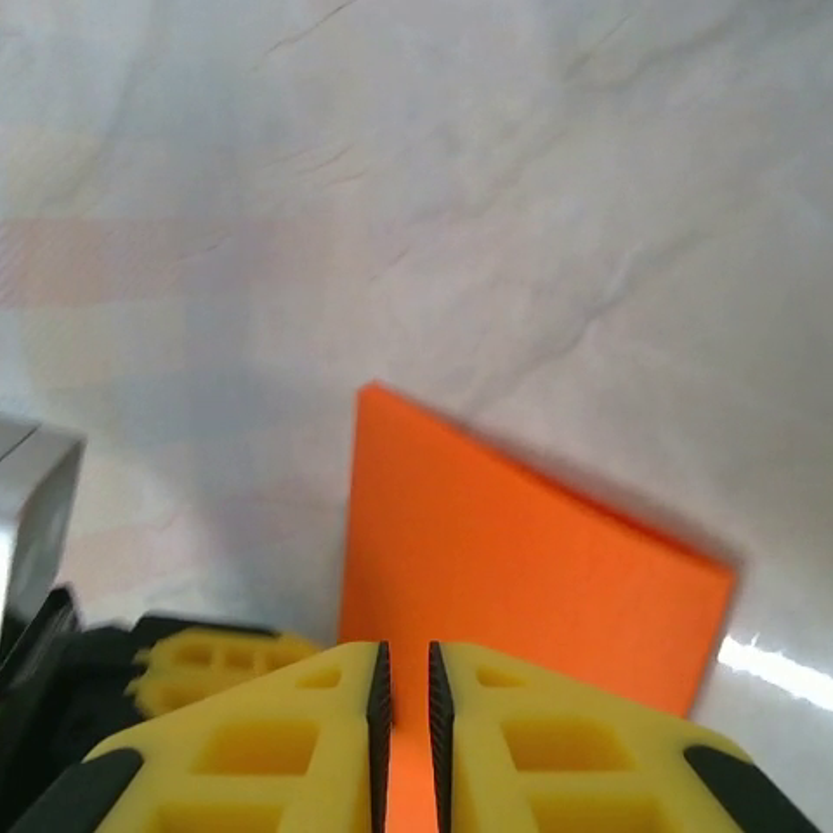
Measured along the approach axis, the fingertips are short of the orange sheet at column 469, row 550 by 0.054 m.
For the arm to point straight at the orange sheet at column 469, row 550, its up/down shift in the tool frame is 0.020 m down.
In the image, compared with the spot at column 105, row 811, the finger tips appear higher.
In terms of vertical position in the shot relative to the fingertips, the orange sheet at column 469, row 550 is further up.
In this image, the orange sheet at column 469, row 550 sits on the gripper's right.
